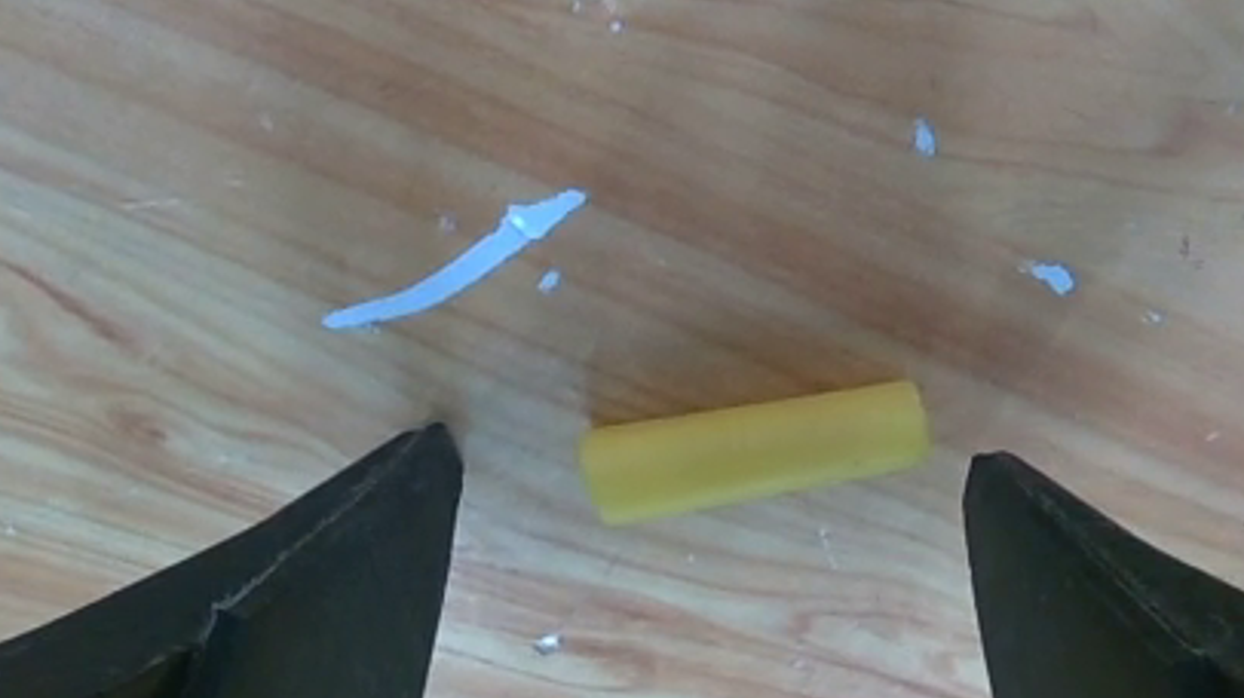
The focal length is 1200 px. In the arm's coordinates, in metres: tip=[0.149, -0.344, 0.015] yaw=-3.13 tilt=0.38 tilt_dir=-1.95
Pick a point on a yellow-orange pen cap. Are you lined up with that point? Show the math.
Yellow-orange pen cap: pixel (706, 460)
Spot straight below the gripper: (701, 465)
Error right in the image ≈ 0.000 m
Error up in the image ≈ 0.000 m
Image right, in the arm's axes = (cos(yaw), sin(yaw)) = (cos(-3.13), sin(-3.13)) = (-1.000, -0.012)
Image up, in the arm's axes = (-sin(yaw), cos(yaw)) = (0.012, -1.000)
Move = error right × image right + error up × image up = 0.000 × (-1.000, -0.012) + 0.000 × (0.012, -1.000) = (0.000, 0.000) m
New position = tip + move = (0.149, -0.344) + (0.000, 0.000) = (0.149, -0.344) m
Distance to move = √(0.000² + 0.000²) = 0.000 m
Lined up (within 0.02 m)? 0.000 < 0.02, so yes
